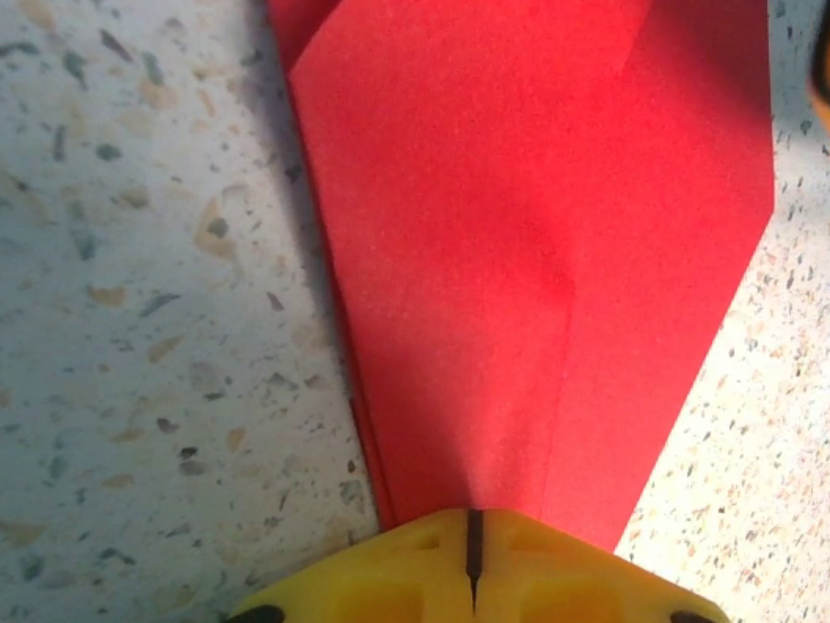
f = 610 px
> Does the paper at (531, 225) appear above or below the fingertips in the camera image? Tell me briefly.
In the camera image, the paper at (531, 225) is above the fingertips.
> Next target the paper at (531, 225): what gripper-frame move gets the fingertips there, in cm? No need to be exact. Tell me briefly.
1 cm to the right, 4 cm up and 2 cm forward to get there.
